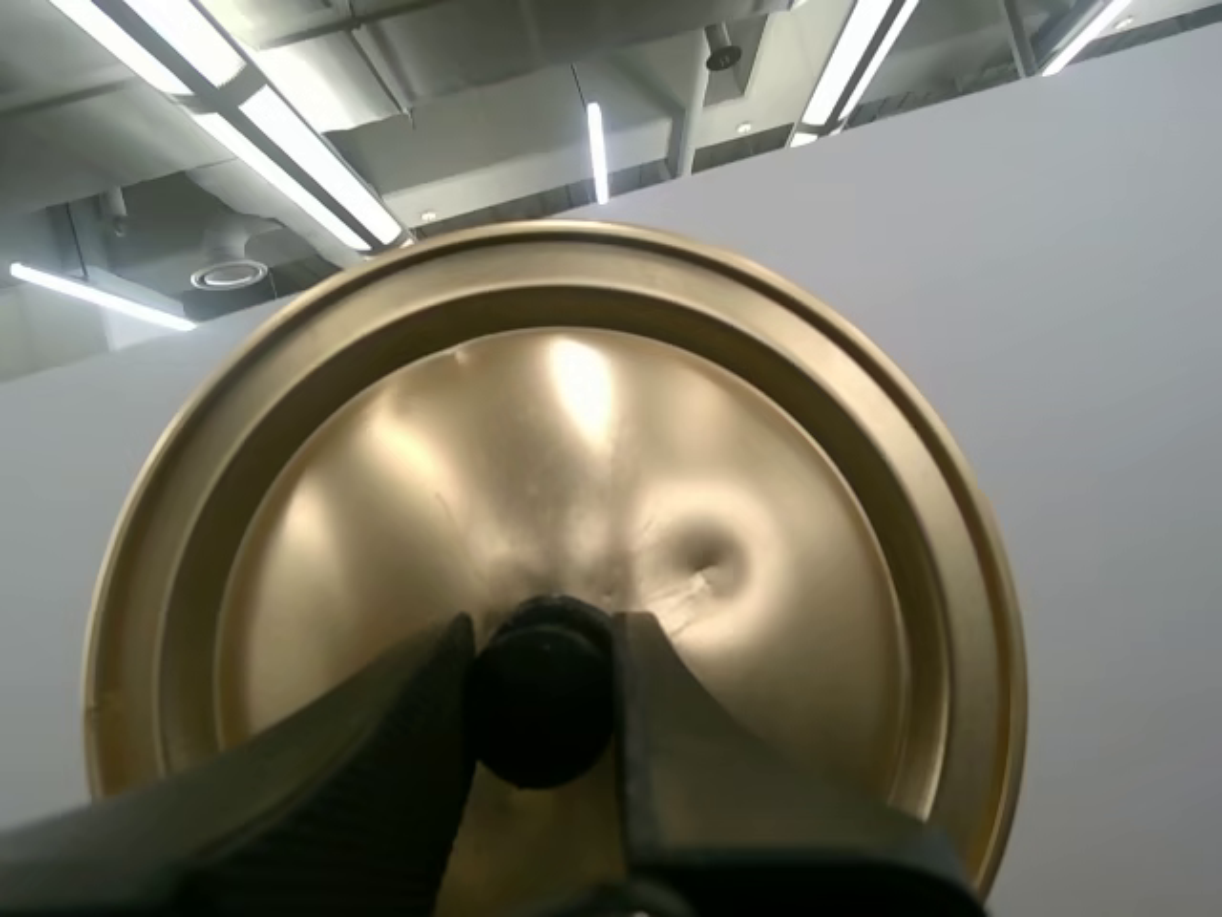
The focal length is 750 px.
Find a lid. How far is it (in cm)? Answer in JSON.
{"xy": [608, 415], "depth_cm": 14.4}
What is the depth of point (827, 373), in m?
0.140
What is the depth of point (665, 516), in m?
0.143
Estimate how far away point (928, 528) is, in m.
0.135
